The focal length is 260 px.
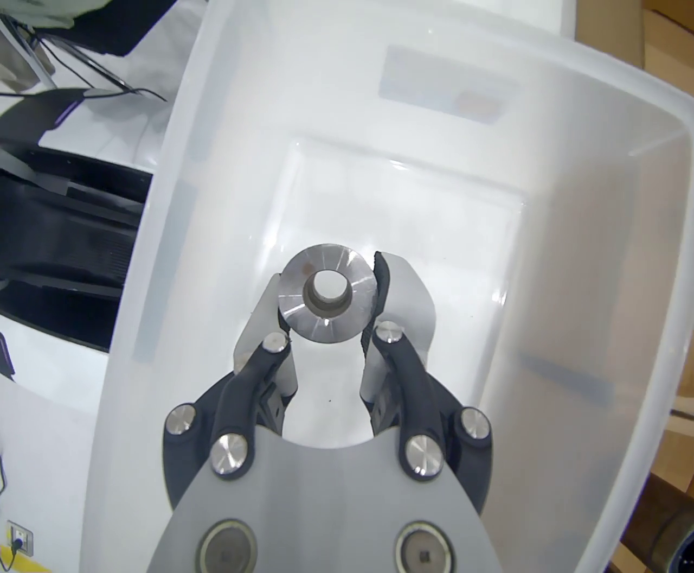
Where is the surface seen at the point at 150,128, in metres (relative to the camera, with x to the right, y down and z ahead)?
(-0.315, -0.244, 0.409)

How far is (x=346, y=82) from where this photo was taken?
0.123 m

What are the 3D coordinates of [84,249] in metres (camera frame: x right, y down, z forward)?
(-0.466, -0.049, 0.446)

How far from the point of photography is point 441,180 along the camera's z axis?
0.586 ft

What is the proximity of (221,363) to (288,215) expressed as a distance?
110 millimetres

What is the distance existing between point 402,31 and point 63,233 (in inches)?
24.11

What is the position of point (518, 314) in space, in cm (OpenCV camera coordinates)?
(11.5, 2.5, 16.6)

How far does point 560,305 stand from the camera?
0.135 meters

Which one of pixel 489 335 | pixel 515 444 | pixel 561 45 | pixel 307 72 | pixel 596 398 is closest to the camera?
pixel 561 45

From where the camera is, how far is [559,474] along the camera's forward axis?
0.353 feet

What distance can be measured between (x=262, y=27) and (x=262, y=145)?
0.080 m

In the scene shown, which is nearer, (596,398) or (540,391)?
(596,398)

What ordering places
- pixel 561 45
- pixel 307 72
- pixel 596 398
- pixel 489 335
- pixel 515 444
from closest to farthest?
pixel 561 45
pixel 596 398
pixel 307 72
pixel 515 444
pixel 489 335

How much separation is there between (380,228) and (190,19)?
1.087m

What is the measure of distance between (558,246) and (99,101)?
667 mm

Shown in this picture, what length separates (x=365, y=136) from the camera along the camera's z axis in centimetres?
16.4

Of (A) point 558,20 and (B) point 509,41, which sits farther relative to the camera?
(A) point 558,20

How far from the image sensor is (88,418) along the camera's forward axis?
1.451ft

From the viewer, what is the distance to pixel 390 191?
7.06 inches

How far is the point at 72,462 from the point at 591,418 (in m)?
0.772

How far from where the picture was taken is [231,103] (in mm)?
111

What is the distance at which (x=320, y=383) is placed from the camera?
17.9 cm

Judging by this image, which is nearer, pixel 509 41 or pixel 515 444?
pixel 509 41
